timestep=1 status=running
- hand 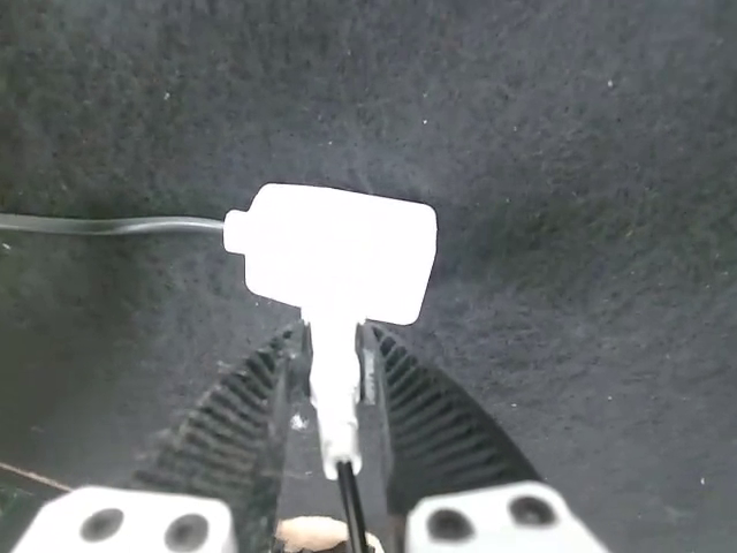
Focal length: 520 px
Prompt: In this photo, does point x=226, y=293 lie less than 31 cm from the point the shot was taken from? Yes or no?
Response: yes

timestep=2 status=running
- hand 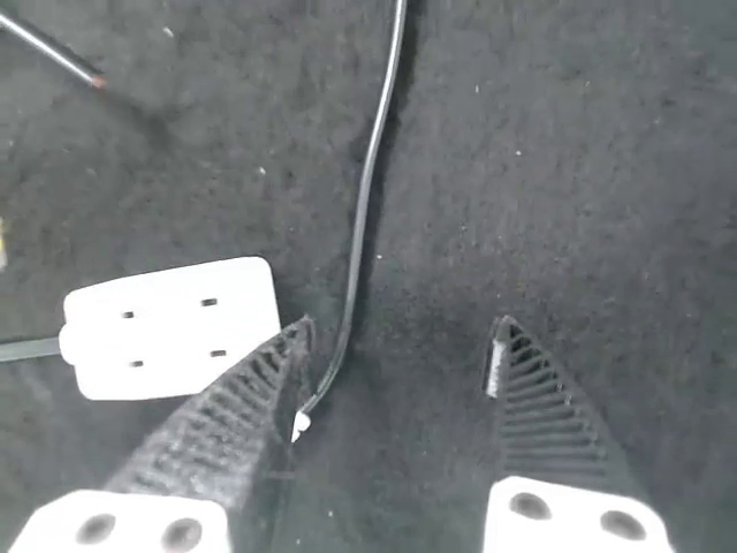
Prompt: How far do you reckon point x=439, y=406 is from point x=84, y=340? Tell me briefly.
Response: distance from point x=439, y=406 to point x=84, y=340 is roughly 9.4 cm

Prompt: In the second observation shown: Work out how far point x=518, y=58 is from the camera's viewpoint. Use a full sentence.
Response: Relative to the camera, point x=518, y=58 sits at a depth of 12.9 cm.

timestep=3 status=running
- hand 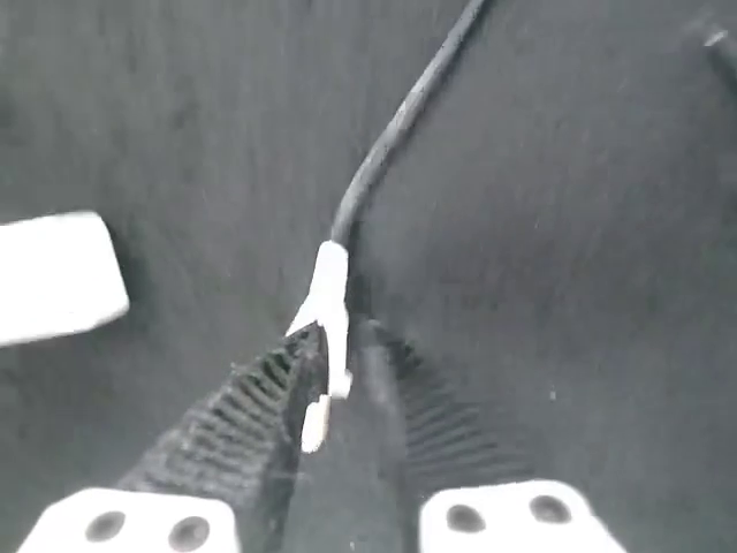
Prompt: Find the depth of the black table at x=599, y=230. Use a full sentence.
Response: The black table at x=599, y=230 is at a depth of 15.1 cm.

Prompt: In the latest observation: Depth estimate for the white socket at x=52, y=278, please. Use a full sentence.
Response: The white socket at x=52, y=278 lies at roughly 15.0 cm from the camera.

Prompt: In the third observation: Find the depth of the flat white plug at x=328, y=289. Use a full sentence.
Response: Relative to the camera, the flat white plug at x=328, y=289 sits at a depth of 14.1 cm.

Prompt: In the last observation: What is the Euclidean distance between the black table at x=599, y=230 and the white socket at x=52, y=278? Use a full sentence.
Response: The black table at x=599, y=230 and the white socket at x=52, y=278 are 15.7 cm apart.

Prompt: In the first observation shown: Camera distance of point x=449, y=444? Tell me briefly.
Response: Point x=449, y=444 appears at a camera distance of 9.1 cm.

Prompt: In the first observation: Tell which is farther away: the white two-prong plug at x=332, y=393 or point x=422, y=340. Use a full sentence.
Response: Between the white two-prong plug at x=332, y=393 and point x=422, y=340, the more distant from the lens is point x=422, y=340.

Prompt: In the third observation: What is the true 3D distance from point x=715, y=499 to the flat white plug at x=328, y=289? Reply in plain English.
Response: Straight-line distance, point x=715, y=499 to the flat white plug at x=328, y=289: 13.5 cm.

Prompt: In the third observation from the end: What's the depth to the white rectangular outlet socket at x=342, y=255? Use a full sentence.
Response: The camera is separated from the white rectangular outlet socket at x=342, y=255 by 13.5 cm.

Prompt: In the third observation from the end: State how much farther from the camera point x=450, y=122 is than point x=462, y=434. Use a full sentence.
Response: From the viewpoint, point x=450, y=122 is farther than point x=462, y=434 by approximately 3.4 cm.

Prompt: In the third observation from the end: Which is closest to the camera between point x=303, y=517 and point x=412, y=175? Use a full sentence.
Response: Of point x=303, y=517 and point x=412, y=175, nearest the camera position is point x=412, y=175.

